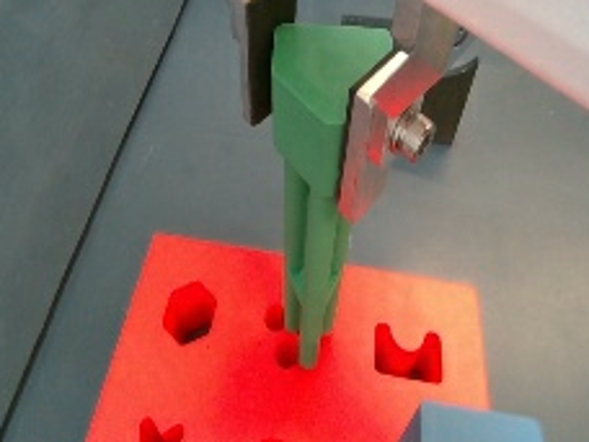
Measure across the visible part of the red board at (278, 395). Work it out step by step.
Actual span: about 23.1 cm
Edge pixels: (102, 395), (486, 395)
Apparent span = 486 - 102 = 384 px
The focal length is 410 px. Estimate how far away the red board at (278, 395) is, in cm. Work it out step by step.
Distance = focal length * actual span / apparent span = 410 * 23.1 / 384 = 24.7 cm
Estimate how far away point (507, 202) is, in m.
0.370
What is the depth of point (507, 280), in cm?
33.3
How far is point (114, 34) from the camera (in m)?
0.423
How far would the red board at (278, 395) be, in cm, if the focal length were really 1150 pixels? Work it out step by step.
Distance = focal length * actual span / apparent span = 1150 * 23.1 / 384 = 69.2 cm
